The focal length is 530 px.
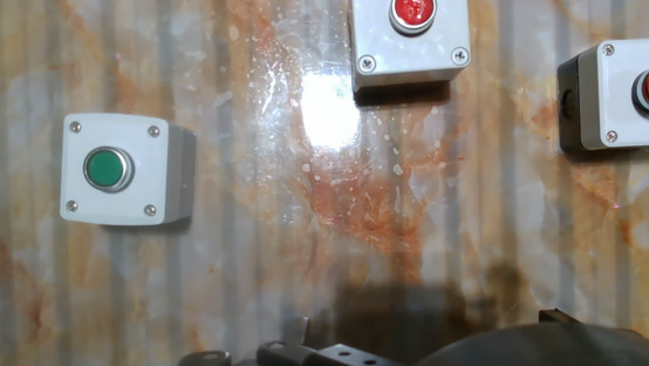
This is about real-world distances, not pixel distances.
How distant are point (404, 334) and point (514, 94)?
214mm

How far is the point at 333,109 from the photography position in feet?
1.41

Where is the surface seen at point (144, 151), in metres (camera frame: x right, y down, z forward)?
(-0.120, -0.021, 0.356)

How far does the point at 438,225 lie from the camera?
42.9 cm

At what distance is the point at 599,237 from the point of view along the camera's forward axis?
1.398 ft

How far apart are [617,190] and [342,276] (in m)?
0.23

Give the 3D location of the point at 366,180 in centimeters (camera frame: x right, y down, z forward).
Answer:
(3.4, -0.2, 43.0)

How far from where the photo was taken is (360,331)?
1.408 ft

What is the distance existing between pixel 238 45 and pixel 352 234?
0.584 ft

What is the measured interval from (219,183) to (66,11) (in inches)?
7.27

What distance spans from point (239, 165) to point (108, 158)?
110 millimetres

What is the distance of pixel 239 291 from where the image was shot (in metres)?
0.43

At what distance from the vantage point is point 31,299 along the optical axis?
17.02 inches

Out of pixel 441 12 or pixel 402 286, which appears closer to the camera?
pixel 441 12

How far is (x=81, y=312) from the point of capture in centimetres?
43.2

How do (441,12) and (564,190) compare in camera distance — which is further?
(564,190)

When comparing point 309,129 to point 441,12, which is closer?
point 441,12

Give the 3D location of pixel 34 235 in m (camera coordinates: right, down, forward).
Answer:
(-0.235, 0.042, 0.433)

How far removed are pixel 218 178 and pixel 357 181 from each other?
0.372 feet

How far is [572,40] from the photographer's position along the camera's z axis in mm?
426

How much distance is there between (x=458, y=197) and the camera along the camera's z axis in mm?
428
